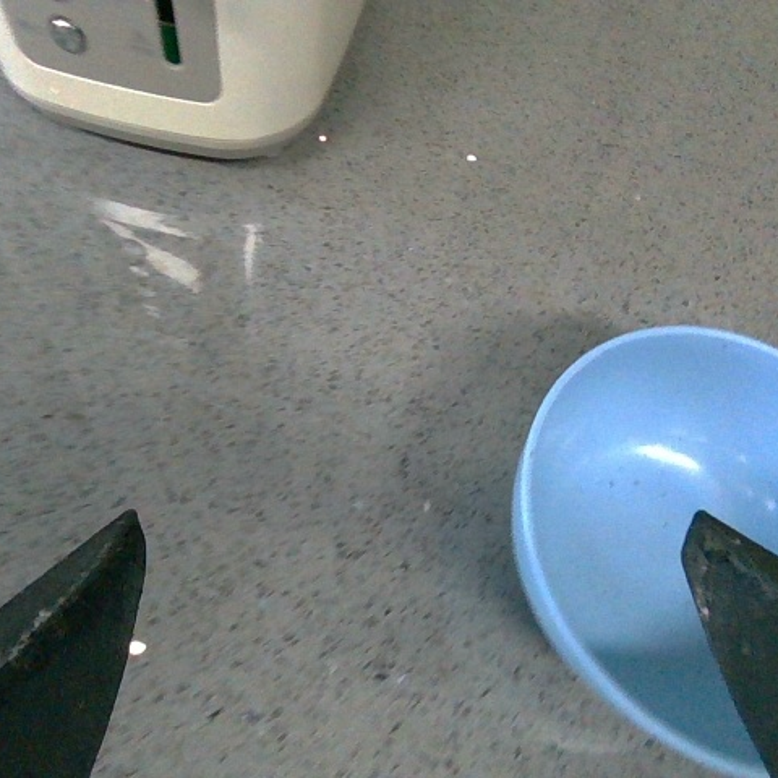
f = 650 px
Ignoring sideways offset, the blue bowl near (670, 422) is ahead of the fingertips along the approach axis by 13 cm.
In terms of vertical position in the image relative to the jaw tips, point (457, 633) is further down.
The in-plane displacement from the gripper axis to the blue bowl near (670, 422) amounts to 11 cm right and 6 cm down.
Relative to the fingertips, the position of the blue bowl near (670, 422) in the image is higher.
